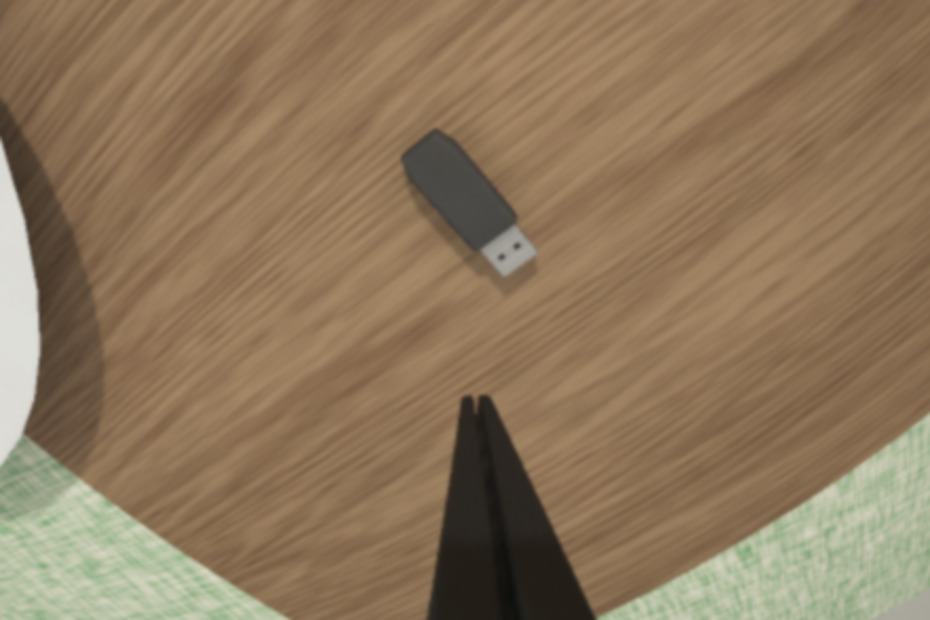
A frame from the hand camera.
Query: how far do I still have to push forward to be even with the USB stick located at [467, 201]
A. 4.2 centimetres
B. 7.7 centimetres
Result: B.
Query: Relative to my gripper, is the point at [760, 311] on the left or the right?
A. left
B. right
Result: B.
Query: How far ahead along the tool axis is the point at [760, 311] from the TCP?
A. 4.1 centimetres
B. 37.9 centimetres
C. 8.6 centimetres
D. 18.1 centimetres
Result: C.
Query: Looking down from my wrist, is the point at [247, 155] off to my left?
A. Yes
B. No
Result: A.
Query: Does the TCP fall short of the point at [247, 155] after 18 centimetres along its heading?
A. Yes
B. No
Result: B.
